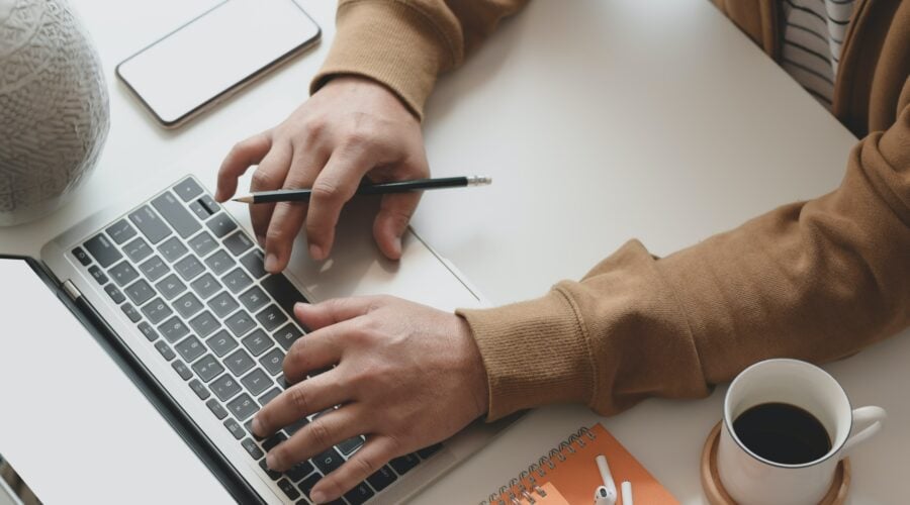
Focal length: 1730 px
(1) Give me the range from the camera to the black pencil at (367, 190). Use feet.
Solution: 4.0ft
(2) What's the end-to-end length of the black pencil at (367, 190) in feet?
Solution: 0.6ft
